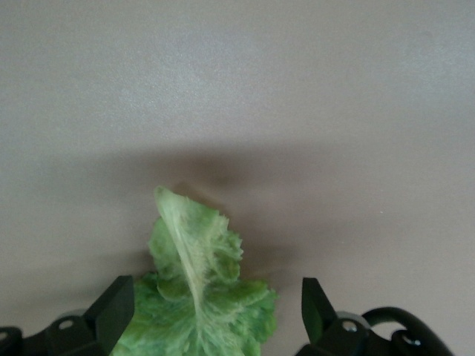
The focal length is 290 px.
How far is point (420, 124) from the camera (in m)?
0.21
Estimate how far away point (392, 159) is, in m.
0.21
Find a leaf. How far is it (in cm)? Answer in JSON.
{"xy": [195, 308], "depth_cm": 18.6}
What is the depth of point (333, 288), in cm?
22.0
